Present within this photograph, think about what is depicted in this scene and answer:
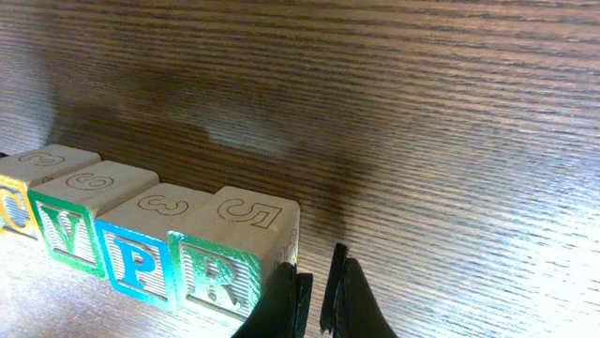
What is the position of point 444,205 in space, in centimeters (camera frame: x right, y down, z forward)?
(4.3, 1.1, 8.8)

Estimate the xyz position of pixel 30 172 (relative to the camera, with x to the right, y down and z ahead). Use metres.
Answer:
(-0.099, 0.002, 0.112)

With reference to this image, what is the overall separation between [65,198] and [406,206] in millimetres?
110

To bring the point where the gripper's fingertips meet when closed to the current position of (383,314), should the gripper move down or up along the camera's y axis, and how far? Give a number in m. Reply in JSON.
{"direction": "down", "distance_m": 0.018}

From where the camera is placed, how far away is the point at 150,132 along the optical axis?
116mm

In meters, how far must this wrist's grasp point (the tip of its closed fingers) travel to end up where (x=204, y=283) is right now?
0.028

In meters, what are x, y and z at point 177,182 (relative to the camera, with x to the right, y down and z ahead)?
(-0.047, 0.006, 0.120)

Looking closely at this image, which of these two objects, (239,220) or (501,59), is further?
(239,220)

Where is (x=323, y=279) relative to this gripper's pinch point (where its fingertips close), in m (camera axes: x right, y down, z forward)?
(0.010, 0.006, 0.018)

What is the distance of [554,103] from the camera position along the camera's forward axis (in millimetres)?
71

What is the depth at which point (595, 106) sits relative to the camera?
0.069m

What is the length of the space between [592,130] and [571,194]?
0.054ft

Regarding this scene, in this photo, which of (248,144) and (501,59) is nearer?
(501,59)

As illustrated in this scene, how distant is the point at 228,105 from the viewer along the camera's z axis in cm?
10.0

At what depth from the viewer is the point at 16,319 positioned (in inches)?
8.96

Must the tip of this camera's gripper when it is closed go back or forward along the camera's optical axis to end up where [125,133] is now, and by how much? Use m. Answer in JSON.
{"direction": "forward", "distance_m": 0.026}

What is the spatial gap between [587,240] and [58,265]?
0.242 metres

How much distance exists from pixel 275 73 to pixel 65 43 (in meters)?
0.088

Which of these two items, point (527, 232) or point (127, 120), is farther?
point (127, 120)

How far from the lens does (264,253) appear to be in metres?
0.082

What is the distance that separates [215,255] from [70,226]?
5.9 centimetres

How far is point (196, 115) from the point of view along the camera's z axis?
0.106 metres

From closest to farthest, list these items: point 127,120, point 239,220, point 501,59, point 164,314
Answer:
point 501,59
point 239,220
point 127,120
point 164,314

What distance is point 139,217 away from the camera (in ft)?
0.323

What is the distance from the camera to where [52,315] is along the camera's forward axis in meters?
0.206

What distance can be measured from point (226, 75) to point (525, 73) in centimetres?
8.1

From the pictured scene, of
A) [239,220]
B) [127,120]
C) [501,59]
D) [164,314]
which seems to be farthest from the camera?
[164,314]
